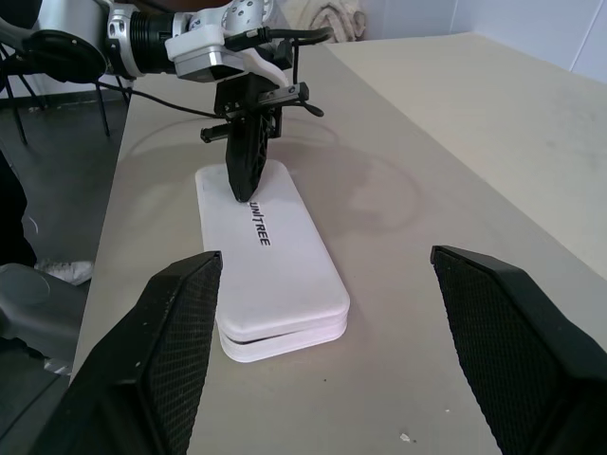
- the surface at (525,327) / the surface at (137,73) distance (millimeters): 392
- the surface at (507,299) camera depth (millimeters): 70
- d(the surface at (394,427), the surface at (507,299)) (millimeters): 168
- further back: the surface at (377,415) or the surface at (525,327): surface at (377,415)
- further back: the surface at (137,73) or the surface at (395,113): surface at (395,113)
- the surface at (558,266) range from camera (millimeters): 305
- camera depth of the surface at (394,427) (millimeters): 205
